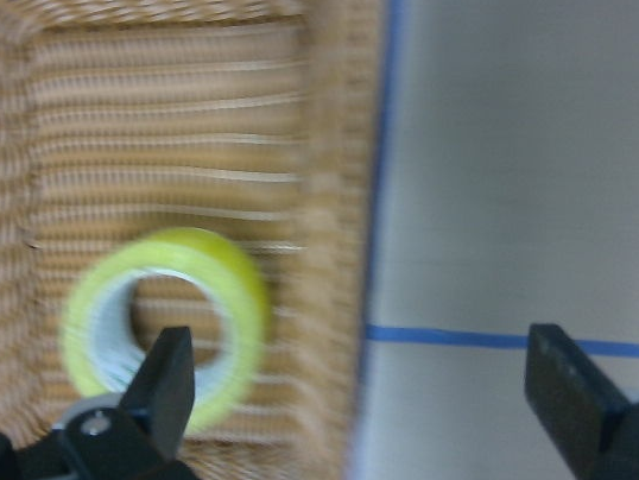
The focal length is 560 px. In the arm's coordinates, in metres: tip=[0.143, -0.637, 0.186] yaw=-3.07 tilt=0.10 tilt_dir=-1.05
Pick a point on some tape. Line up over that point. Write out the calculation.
Tape: at (101, 352)
Spot straight below the gripper: (358, 247)
Error right in the picture ≈ -0.150 m
Error up in the picture ≈ -0.065 m
Picture right, in the arm's axes = (cos(yaw), sin(yaw)) = (cos(-3.07), sin(-3.07)) = (-0.997, -0.072)
Picture up, in the arm's axes = (-sin(yaw), cos(yaw)) = (0.072, -0.997)
Move = error right × picture right + error up × picture up = -0.150 × (-0.997, -0.072) + (-0.065) × (0.072, -0.997) = (0.145, 0.076) m
Goal = tip + move = (0.143, -0.637) + (0.145, 0.076) = (0.288, -0.561) m
Distance to move = √(0.145² + 0.076²) = 0.164 m
Already lined up (within 0.02 m)? 0.164 ≥ 0.02, so no
